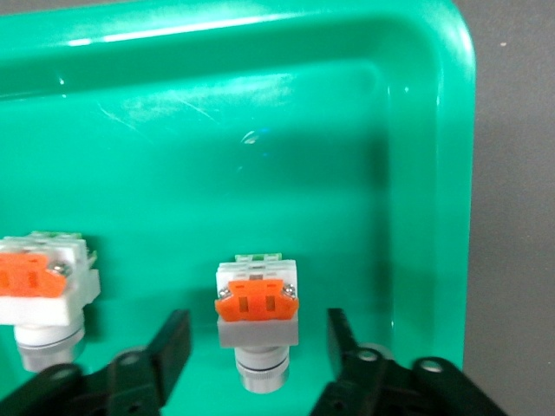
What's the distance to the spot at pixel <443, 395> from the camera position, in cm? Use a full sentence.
Measured from the camera, the spot at pixel <443, 395> is 9.1 centimeters away.

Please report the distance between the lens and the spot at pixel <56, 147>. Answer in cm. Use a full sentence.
The estimated depth of the spot at pixel <56, 147> from the camera is 15.6 centimeters.

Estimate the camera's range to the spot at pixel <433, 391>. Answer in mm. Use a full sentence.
The depth of the spot at pixel <433, 391> is 93 millimeters.

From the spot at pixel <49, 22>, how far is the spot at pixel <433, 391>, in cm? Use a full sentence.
Going straight from the spot at pixel <49, 22> to the spot at pixel <433, 391> covers 16.9 centimeters.

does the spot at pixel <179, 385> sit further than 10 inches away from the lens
no

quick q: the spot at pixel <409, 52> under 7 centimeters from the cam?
no

